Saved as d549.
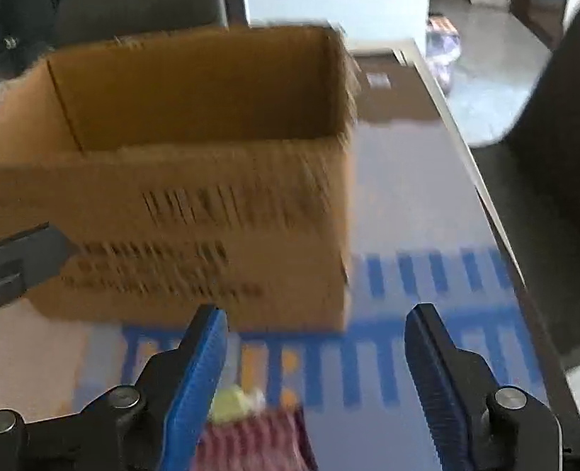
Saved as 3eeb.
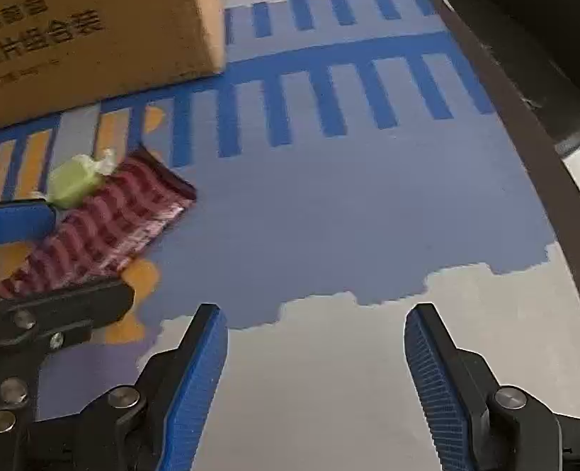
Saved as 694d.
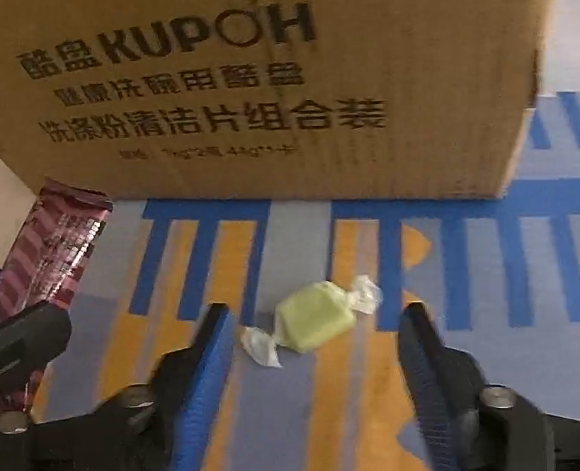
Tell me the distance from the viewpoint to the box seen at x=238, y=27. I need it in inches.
Roughly 4.1 inches from the viewpoint.
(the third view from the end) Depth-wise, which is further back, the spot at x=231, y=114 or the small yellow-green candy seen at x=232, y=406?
Farther: the spot at x=231, y=114
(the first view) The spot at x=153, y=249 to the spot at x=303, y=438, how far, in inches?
Straight line: 5.2 inches.
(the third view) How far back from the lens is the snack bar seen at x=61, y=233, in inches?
Its depth is about 5.4 inches.
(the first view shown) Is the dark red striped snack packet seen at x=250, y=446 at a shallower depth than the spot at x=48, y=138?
Yes.
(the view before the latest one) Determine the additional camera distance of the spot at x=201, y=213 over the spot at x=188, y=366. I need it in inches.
I'd say 3.2 inches.
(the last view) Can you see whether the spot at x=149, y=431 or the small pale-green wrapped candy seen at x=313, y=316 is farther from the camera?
The small pale-green wrapped candy seen at x=313, y=316 is further away.
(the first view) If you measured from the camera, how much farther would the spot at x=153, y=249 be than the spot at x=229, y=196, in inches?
The gap is 1.3 inches.
